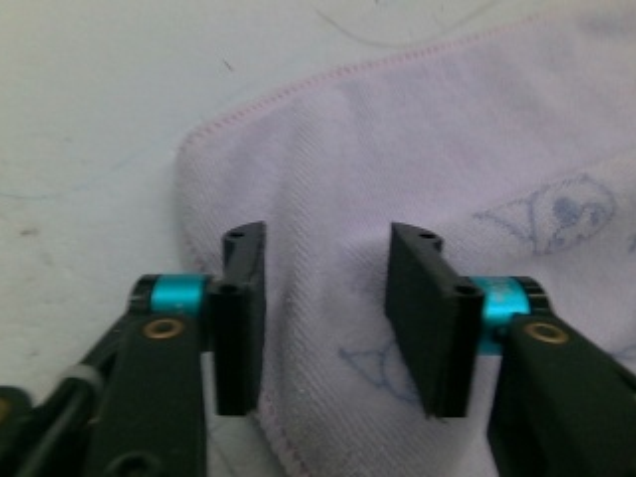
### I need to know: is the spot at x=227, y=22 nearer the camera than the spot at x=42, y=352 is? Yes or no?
no

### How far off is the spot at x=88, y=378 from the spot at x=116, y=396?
about 1.1 centimeters

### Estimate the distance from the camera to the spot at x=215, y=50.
about 15.2 centimeters

